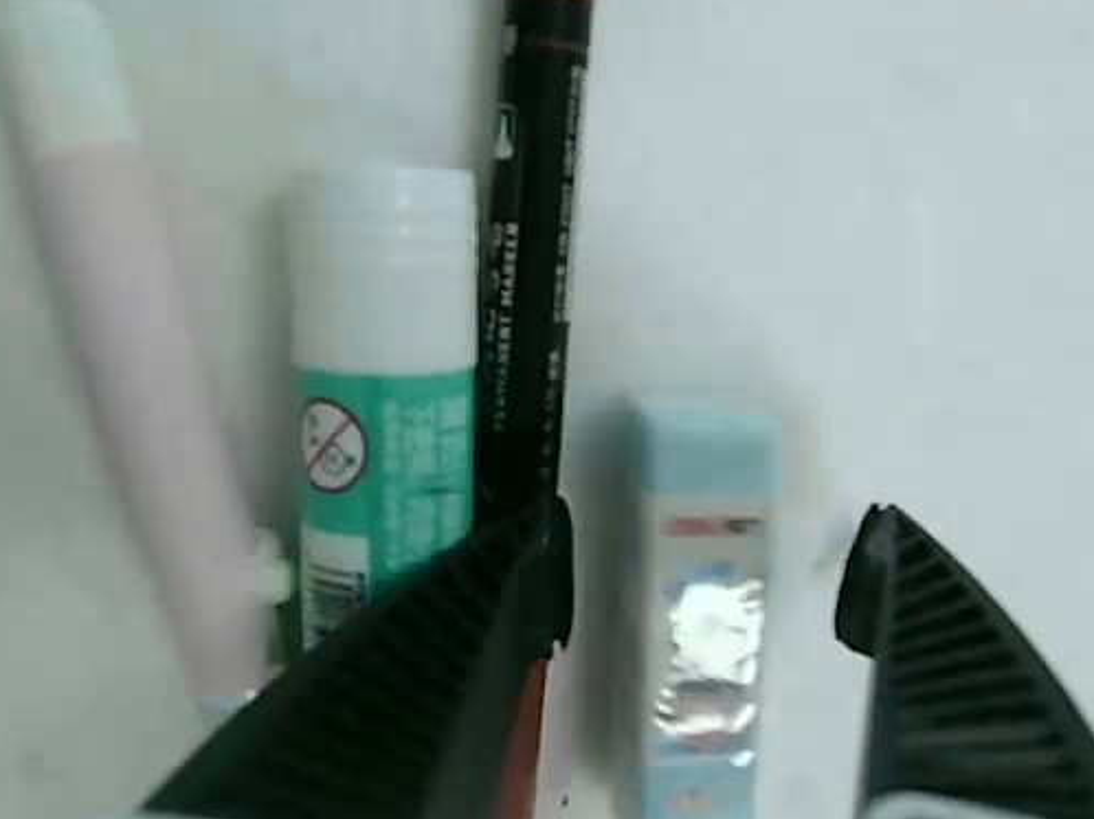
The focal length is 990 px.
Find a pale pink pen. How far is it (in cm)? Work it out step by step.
Pixel: (126, 308)
Opposite edges: (81, 368), (191, 336)
Span in pixels = √((191 - 81)² + (368 - 336)²) = 115 px
True span ≈ 1.5 cm
Depth = focal length × true span / span in pixels = 990 × 1.5 / 115 = 12.9 cm
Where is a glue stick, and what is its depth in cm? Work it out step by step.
Pixel: (383, 418)
Opposite edges: (302, 405), (471, 405)
Span in pixels = 471 - 302 = 169 px
True span ≈ 2.1 cm
Depth = focal length × true span / span in pixels = 990 × 2.1 / 169 = 12.3 cm
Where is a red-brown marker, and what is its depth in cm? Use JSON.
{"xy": [530, 218], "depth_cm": 13.5}
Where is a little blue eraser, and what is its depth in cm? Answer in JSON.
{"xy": [699, 637], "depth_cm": 14.4}
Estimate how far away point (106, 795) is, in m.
0.157
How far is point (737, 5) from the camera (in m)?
0.140
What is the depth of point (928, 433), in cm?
16.3
